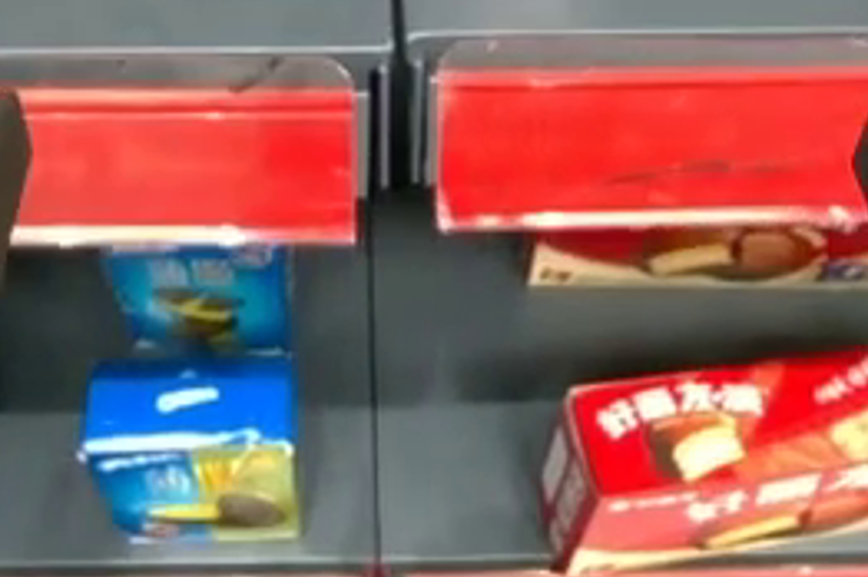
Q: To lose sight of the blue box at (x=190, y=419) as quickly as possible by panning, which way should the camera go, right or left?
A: Right
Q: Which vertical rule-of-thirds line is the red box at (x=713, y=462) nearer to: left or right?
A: Right
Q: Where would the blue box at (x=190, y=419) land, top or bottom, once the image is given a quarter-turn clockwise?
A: Top
